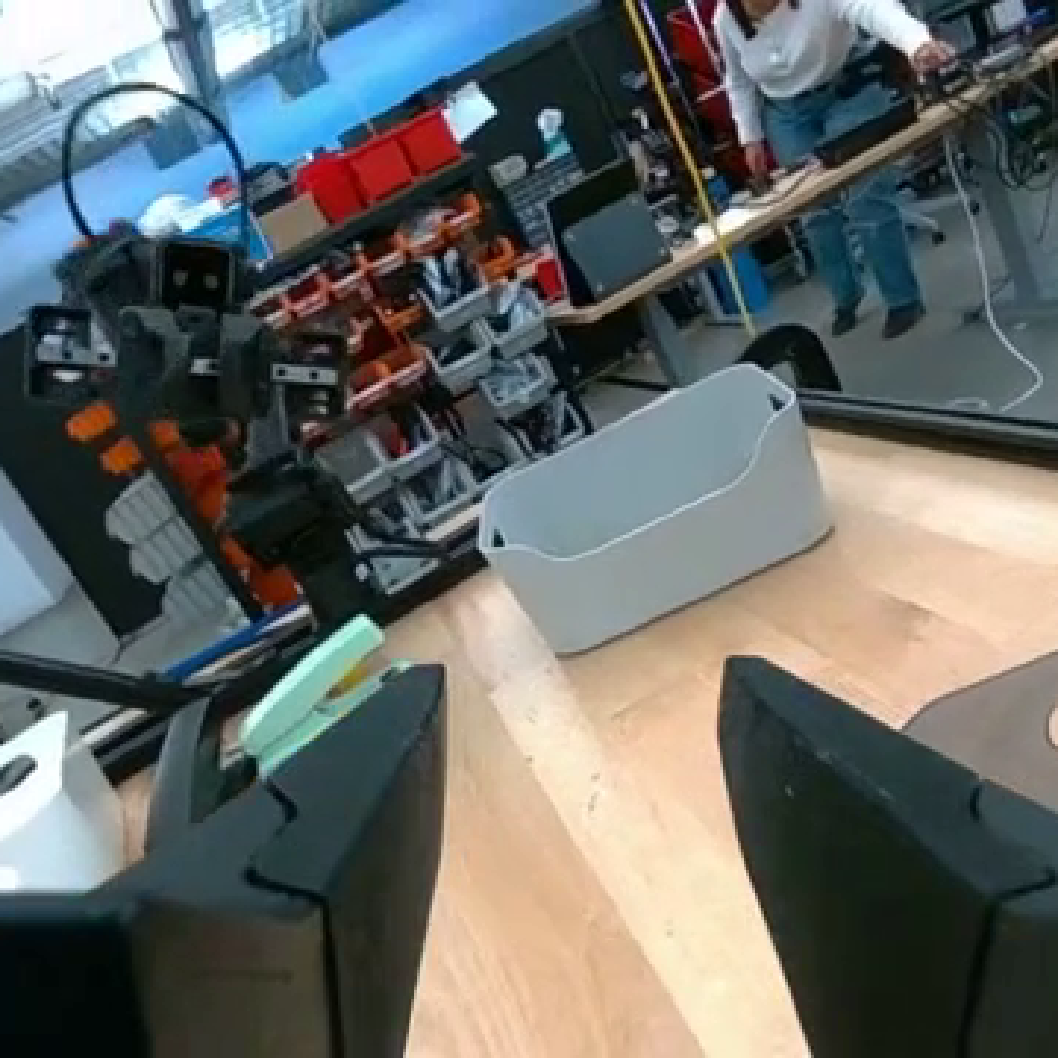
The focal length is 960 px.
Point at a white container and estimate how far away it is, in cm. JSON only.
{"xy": [36, 841], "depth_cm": 51.9}
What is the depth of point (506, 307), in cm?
235.7
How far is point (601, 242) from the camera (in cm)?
232.1
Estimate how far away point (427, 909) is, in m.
0.090
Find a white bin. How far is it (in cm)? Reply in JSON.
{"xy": [730, 501], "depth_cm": 51.1}
